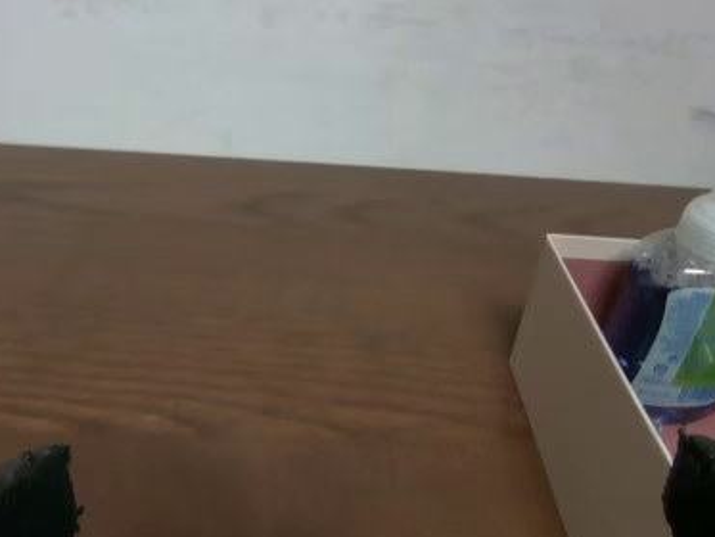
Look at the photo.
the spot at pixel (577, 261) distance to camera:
13.4 inches
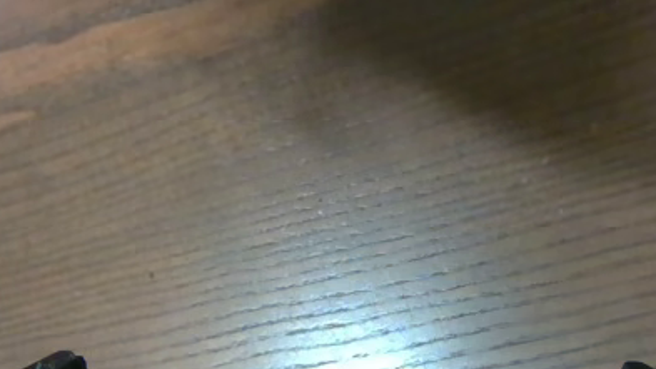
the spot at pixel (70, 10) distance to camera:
7.0 inches
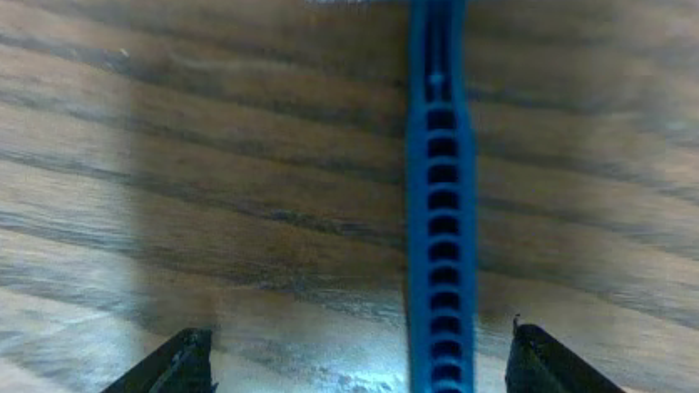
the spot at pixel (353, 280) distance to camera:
4.1 inches
